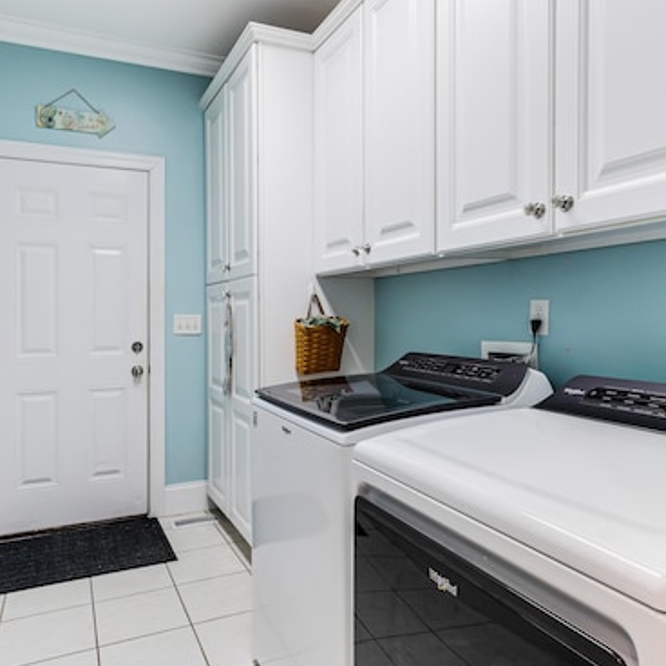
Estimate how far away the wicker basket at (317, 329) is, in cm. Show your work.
Opposite edges: (316, 293), (300, 376)
Actual size ≈ 36.7 cm
Apparent size = √((316 - 300)² + (376 - 293)²) = 85 px
Focal length ≈ 520 px
Distance from the camera = focal length × actual size / apparent size = 520 × 36.7 / 85 = 224.5 cm
